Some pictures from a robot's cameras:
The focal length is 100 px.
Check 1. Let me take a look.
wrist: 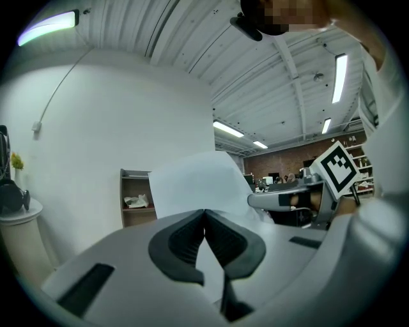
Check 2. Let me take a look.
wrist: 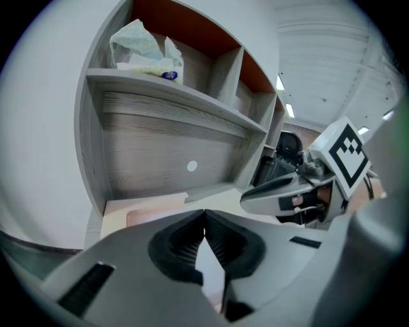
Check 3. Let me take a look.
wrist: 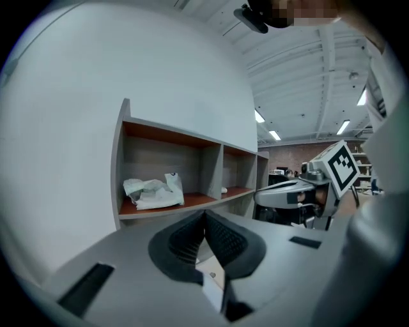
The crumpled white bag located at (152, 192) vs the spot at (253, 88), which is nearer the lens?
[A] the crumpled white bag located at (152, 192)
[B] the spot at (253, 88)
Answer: A
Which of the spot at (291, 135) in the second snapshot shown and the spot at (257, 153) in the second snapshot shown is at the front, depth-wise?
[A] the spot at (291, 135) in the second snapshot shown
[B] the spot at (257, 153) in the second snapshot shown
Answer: B
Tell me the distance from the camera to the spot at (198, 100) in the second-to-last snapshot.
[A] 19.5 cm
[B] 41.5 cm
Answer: A
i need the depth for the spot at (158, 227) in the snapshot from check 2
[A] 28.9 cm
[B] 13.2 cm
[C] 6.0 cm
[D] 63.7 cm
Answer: C
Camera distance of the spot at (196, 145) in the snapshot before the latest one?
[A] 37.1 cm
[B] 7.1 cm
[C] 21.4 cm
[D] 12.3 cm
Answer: A
